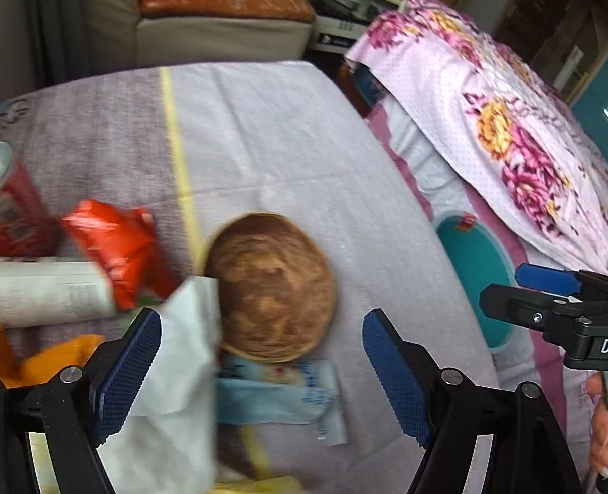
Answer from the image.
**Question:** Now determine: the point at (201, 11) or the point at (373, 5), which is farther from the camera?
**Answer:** point at (373, 5)

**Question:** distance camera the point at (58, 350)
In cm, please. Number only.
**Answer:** 12.2

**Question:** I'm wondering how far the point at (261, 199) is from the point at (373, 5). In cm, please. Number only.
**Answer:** 160.1

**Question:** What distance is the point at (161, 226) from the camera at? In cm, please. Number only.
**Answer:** 22.8

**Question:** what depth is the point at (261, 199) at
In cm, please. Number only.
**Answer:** 27.2

